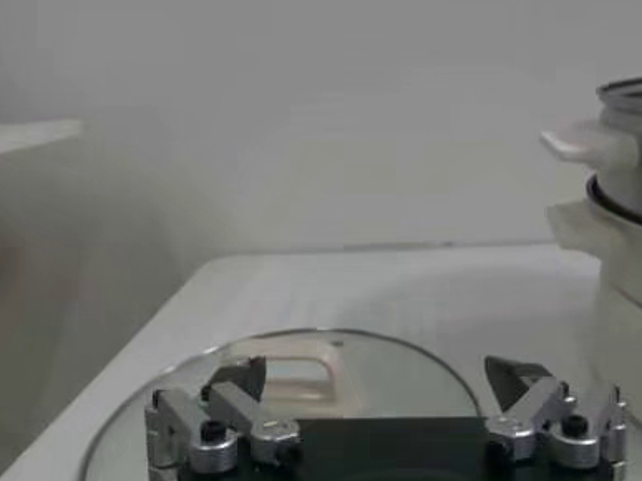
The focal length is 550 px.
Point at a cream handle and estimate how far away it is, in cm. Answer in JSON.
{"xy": [584, 143], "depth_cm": 33.7}
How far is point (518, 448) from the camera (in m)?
0.149
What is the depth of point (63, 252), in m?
0.804
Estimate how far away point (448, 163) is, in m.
0.706
